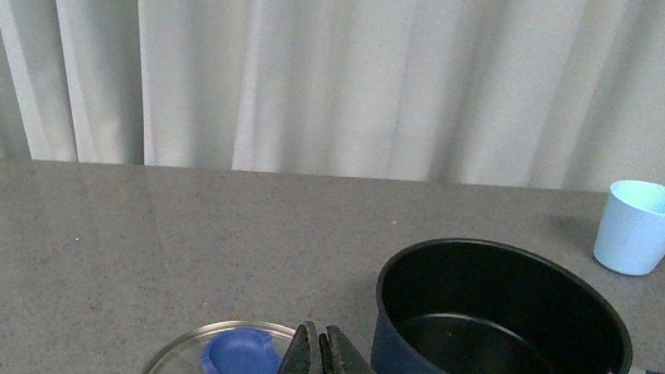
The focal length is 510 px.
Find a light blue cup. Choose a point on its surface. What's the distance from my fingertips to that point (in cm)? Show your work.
Where the fingertips would meet: at (313, 342), depth ≈ 10.2 cm
Light blue cup: at (636, 231), depth ≈ 50.8 cm
Ahead = object depth − fingertip depth = 50.8 − 10.2 = 40.6 cm
Right of the fingertips ≈ 36.5 cm
Down from the fingertips ≈ -2.6 cm
Distance = √(ahead² + right² + down²) = √(40.6² + 36.5² + (-2.6)²) = 54.7 cm
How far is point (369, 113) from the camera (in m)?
0.668
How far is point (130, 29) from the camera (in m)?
0.650
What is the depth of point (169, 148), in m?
0.719
